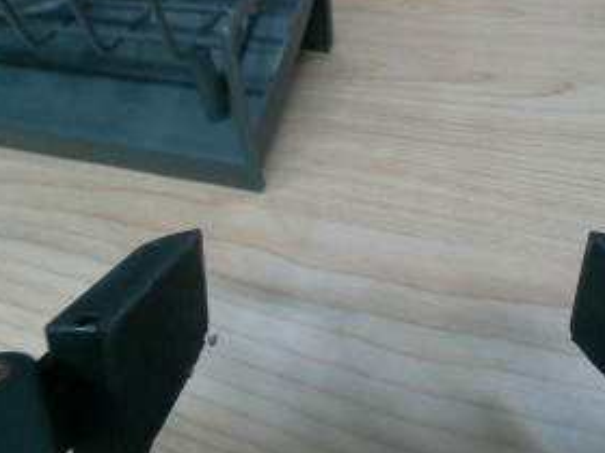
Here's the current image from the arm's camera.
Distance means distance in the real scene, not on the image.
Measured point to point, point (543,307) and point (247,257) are 9.3 centimeters apart.
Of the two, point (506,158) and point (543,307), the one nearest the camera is point (543,307).
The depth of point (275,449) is 11.8 centimeters.
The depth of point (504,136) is 17.7 centimeters.
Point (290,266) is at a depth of 15.2 centimeters.
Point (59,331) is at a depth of 6.4 centimeters.
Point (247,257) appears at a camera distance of 15.6 centimeters.
